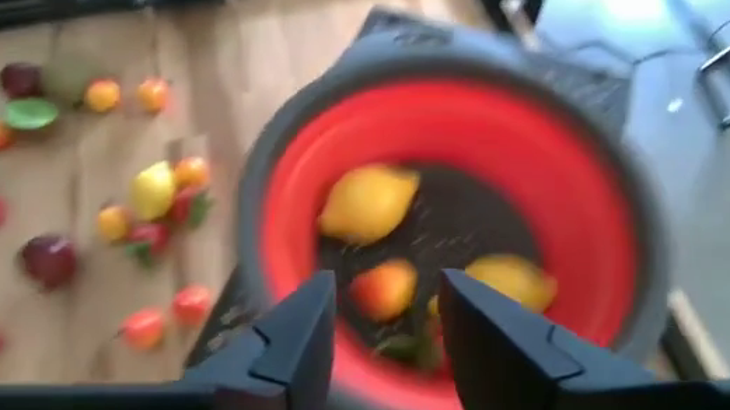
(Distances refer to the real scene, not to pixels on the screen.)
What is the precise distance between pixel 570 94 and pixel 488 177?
0.07m

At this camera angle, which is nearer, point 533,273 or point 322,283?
point 322,283

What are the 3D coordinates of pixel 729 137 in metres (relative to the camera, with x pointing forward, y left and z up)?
(1.513, -1.193, 0.220)

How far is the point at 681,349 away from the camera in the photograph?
39.6cm

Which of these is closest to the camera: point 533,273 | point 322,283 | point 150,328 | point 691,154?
point 322,283

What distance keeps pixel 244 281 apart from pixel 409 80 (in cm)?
14.4

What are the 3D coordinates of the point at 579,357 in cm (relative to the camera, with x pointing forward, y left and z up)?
(6.4, -3.0, -2.1)

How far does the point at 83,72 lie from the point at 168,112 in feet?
0.32

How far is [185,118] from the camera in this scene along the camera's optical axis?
49.9cm

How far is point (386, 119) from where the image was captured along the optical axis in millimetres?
268

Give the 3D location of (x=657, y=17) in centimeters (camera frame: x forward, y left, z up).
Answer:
(177.1, -112.4, 72.2)

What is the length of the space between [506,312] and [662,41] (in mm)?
2059

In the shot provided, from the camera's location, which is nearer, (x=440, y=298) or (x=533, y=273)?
(x=440, y=298)

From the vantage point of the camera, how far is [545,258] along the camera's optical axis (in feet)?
0.87

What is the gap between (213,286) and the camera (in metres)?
0.41

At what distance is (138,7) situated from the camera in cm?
57.4

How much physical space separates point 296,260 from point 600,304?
14.8cm

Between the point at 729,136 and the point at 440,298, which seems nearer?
the point at 440,298

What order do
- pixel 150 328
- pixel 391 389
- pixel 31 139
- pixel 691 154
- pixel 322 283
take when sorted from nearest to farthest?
pixel 322 283
pixel 391 389
pixel 150 328
pixel 31 139
pixel 691 154

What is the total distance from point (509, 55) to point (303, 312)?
219 mm

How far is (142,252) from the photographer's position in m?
0.41

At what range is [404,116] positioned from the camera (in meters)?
0.27

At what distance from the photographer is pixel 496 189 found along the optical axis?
0.952 feet
